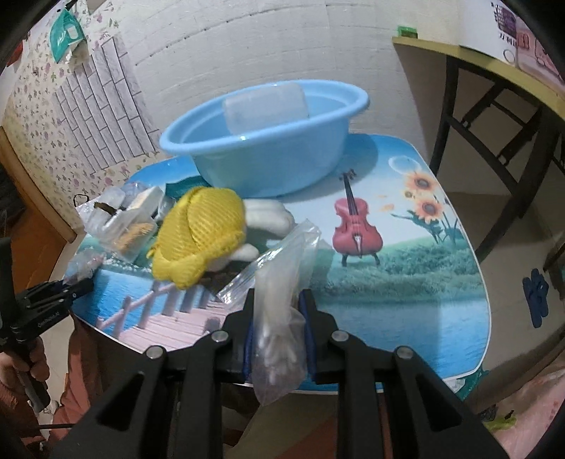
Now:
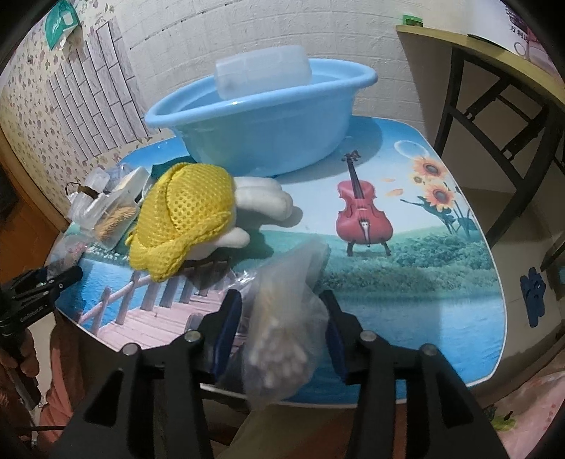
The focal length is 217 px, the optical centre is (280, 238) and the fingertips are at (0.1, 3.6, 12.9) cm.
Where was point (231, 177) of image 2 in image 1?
[241, 200]
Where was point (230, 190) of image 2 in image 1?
[241, 212]
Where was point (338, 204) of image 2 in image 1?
[334, 220]
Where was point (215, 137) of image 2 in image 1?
[225, 164]
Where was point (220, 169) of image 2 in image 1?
[231, 192]
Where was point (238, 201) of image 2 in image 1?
[248, 221]
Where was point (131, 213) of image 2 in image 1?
[148, 229]
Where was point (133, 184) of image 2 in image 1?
[149, 202]
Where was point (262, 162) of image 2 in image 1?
[268, 184]
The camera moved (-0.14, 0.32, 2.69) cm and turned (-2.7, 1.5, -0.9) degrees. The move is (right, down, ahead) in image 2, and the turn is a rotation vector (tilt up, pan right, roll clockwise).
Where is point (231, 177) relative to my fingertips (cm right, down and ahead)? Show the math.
Match in image 1: (241, 200)
Lens distortion: too large to triangulate
Depth by eye: about 14.4 cm
Right of the camera: about -3.4 cm
Down from the camera: about -4.2 cm
From the fingertips = (right, down, depth) - fingertips = (-3.4, -4.2, 14.4) - (0.1, 3.6, 12.9) = (-3.5, -7.8, 1.5) cm
Between the fingers? no
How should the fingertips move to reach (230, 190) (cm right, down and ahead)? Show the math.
Match in image 1: (241, 212)
Lens distortion: too large to triangulate
Depth by eye: about 13.7 cm
Right of the camera: about -3.3 cm
Down from the camera: about -3.1 cm
From the fingertips = (right, down, depth) - fingertips = (-3.3, -3.1, 13.7) - (0.1, 3.6, 12.9) = (-3.4, -6.7, 0.8) cm
Between the fingers? no
